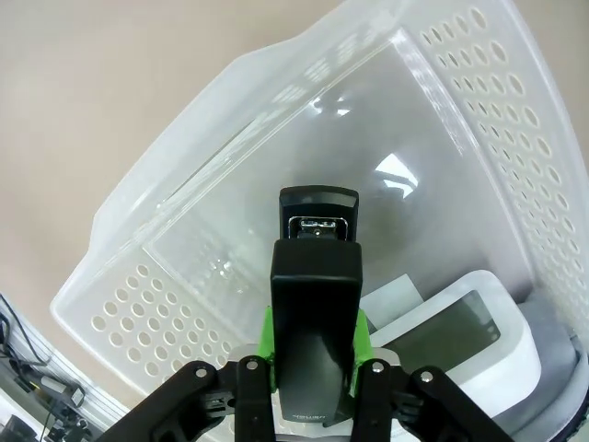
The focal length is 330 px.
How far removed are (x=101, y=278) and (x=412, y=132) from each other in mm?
173

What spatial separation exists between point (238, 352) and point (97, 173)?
0.463 feet

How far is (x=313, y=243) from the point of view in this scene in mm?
98

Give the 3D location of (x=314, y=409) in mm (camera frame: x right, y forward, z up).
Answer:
(8, 119, -72)

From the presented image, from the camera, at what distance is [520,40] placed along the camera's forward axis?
0.067m

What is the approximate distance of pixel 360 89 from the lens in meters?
0.143

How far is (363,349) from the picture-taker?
0.357ft

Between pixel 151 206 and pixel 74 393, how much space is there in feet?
2.196

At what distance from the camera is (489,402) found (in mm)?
125

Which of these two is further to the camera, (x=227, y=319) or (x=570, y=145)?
(x=227, y=319)

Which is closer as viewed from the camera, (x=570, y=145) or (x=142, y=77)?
(x=570, y=145)

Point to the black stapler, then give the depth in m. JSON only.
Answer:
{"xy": [317, 305], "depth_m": 0.095}

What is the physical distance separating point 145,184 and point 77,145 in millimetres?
119

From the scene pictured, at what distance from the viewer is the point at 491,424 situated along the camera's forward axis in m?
0.070

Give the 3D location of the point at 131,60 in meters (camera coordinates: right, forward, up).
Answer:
(-0.087, 0.145, 0.090)

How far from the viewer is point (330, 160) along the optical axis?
15.9 cm

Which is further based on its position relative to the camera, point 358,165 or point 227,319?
point 227,319

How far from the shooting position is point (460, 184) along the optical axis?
0.513 feet
